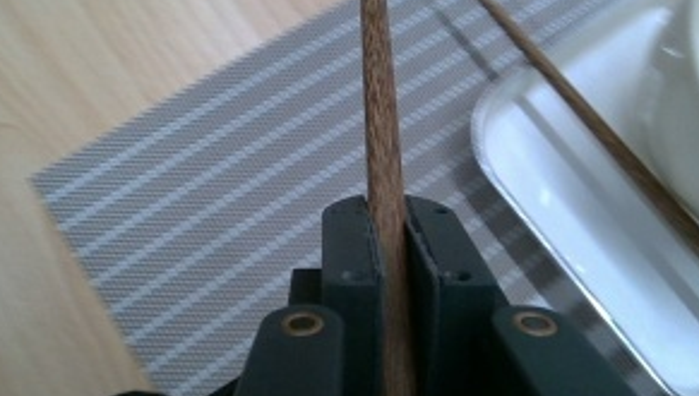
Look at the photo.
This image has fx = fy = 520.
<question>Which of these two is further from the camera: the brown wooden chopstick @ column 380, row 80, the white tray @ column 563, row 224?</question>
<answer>white tray</answer>
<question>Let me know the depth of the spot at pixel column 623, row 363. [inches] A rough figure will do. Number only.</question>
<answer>8</answer>
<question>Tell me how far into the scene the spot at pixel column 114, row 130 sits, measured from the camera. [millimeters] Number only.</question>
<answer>209</answer>
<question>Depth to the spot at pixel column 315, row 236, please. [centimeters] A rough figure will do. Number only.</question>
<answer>21</answer>
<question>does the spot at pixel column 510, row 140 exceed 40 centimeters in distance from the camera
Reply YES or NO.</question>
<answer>NO</answer>
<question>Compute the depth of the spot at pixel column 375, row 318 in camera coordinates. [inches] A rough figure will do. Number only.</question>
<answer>3</answer>
